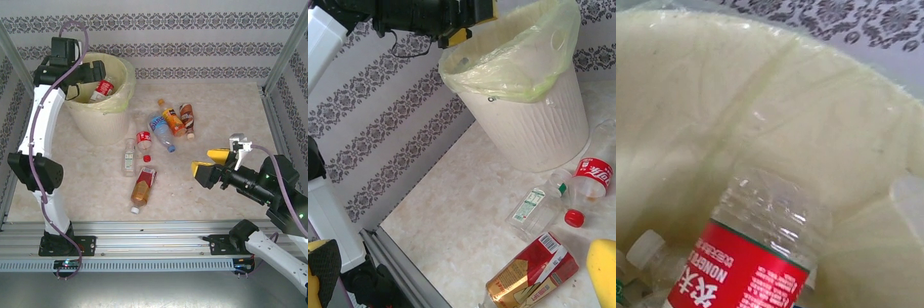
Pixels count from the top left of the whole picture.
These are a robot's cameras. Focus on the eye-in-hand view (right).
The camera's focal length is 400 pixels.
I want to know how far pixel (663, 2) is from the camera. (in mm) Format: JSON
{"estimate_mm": 171}
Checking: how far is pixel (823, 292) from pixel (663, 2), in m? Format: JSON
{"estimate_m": 0.223}
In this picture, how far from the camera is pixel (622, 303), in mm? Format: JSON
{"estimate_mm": 294}
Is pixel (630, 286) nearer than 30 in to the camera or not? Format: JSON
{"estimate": true}
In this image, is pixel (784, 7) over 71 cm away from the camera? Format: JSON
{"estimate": false}
